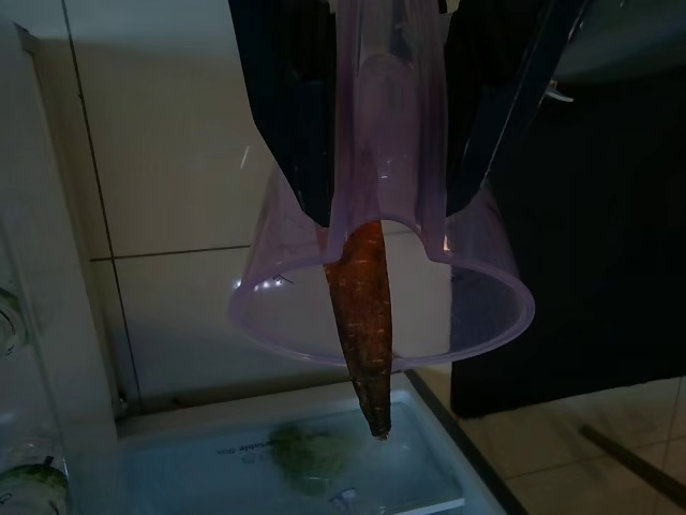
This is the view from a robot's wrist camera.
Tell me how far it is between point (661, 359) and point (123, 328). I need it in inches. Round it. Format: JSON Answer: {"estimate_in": 44}
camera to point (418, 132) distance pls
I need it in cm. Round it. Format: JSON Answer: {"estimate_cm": 9}
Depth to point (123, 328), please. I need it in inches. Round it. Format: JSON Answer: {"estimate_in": 27}
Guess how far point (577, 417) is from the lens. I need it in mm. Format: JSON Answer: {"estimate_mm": 962}
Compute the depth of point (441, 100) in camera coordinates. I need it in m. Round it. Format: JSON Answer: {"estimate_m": 0.08}
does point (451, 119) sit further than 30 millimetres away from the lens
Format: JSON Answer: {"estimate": true}
